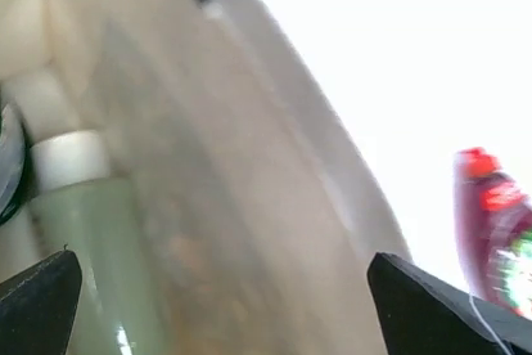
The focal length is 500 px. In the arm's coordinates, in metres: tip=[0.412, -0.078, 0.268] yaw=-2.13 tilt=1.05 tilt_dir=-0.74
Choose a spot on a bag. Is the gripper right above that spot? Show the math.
Bag: at (256, 300)
Where the gripper would land: (146, 274)
Error right in the image ≈ 0.050 m
Error up in the image ≈ -0.014 m
Image right, in the arm's axes = (cos(yaw), sin(yaw)) = (cos(-2.13), sin(-2.13)) = (-0.531, -0.848)
Image up, in the arm's axes = (-sin(yaw), cos(yaw)) = (0.848, -0.531)
Move = error right · image right + error up · image up = 0.050 · (-0.531, -0.848) + (-0.014) · (0.848, -0.531) = (-0.038, -0.035) m
Goal = tip + move = (0.412, -0.078) + (-0.038, -0.035) = (0.374, -0.113) m
Length of the move = √((-0.038)² + (-0.035)²) = 0.052 m
Lined up (within 0.02 m)? 0.052 ≥ 0.02, so no
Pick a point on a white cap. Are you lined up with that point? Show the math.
White cap: at (71, 158)
Where the gripper would land: (146, 274)
Error right in the image ≈ -0.051 m
Error up in the image ≈ 0.073 m
Image right, in the arm's axes = (cos(yaw), sin(yaw)) = (cos(-2.13), sin(-2.13)) = (-0.531, -0.848)
Image up, in the arm's axes = (-sin(yaw), cos(yaw)) = (0.848, -0.531)
Move = error right · image right + error up · image up = -0.051 · (-0.531, -0.848) + 0.073 · (0.848, -0.531) = (0.089, 0.004) m
Goal = tip + move = (0.412, -0.078) + (0.089, 0.004) = (0.501, -0.074) m
Length of the move = √(0.089² + 0.004²) = 0.089 m
Lined up (within 0.02 m)? 0.089 ≥ 0.02, so no
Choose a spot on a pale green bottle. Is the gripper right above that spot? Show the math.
Pale green bottle: at (85, 211)
Where the gripper would land: (146, 274)
Error right in the image ≈ -0.039 m
Error up in the image ≈ 0.038 m
Image right, in the arm's axes = (cos(yaw), sin(yaw)) = (cos(-2.13), sin(-2.13)) = (-0.531, -0.848)
Image up, in the arm's axes = (-sin(yaw), cos(yaw)) = (0.848, -0.531)
Move = error right · image right + error up · image up = -0.039 · (-0.531, -0.848) + 0.038 · (0.848, -0.531) = (0.053, 0.013) m
Goal = tip + move = (0.412, -0.078) + (0.053, 0.013) = (0.465, -0.065) m
Length of the move = √(0.053² + 0.013²) = 0.055 m
Lined up (within 0.02 m)? 0.055 ≥ 0.02, so no
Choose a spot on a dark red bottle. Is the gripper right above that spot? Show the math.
Dark red bottle: at (510, 252)
Where the gripper would land: (146, 274)
Error right in the image ≈ 0.311 m
Error up in the image ≈ 0.023 m
Image right, in the arm's axes = (cos(yaw), sin(yaw)) = (cos(-2.13), sin(-2.13)) = (-0.531, -0.848)
Image up, in the arm's axes = (-sin(yaw), cos(yaw)) = (0.848, -0.531)
Move = error right · image right + error up · image up = 0.311 · (-0.531, -0.848) + 0.023 · (0.848, -0.531) = (-0.146, -0.276) m
Goal = tip + move = (0.412, -0.078) + (-0.146, -0.276) = (0.266, -0.354) m
Length of the move = √((-0.146)² + (-0.276)²) = 0.312 m
Lined up (within 0.02 m)? 0.312 ≥ 0.02, so no
